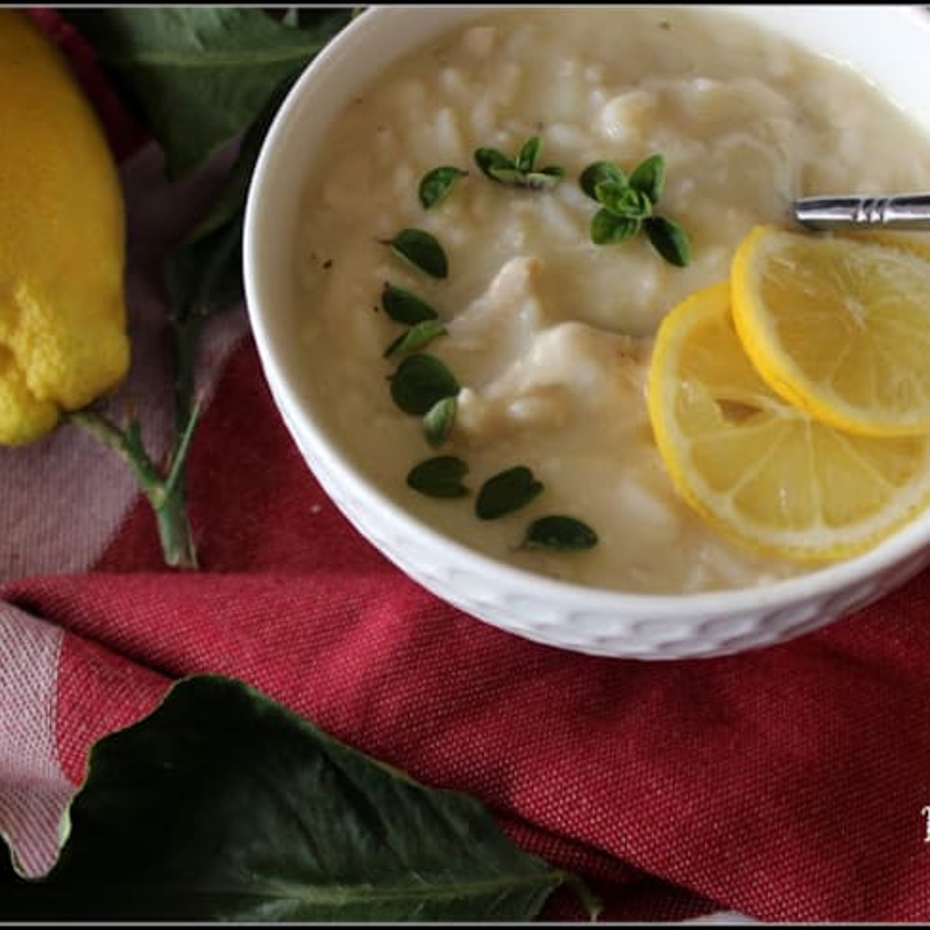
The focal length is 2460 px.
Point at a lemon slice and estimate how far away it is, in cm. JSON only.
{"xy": [774, 448], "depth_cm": 42.2}
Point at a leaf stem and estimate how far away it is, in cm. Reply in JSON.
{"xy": [149, 483], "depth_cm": 49.3}
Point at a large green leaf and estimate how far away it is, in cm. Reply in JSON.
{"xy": [201, 67], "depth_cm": 51.6}
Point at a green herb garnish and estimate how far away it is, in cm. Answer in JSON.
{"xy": [633, 208], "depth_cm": 44.4}
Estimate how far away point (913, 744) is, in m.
0.452
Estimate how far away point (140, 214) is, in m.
0.538
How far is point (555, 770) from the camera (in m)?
0.449
